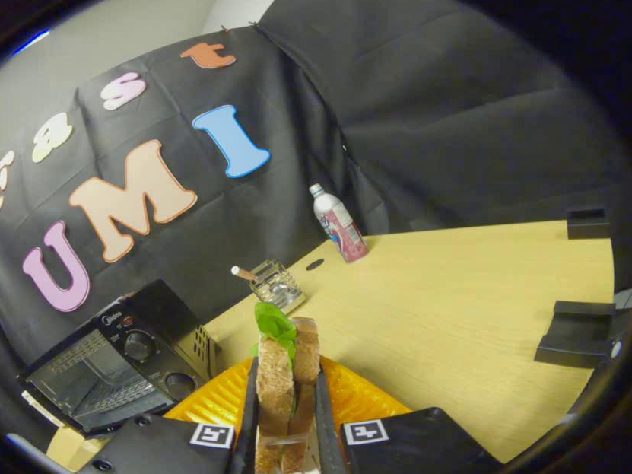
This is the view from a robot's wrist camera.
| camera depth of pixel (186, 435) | 45 mm |
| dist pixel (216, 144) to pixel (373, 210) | 637 mm |
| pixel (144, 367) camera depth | 189 mm |
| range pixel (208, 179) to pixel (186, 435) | 815 mm |
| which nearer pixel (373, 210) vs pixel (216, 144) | Pixel (216, 144) |
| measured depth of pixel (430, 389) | 145 mm |
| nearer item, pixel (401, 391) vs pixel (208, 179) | Pixel (401, 391) |
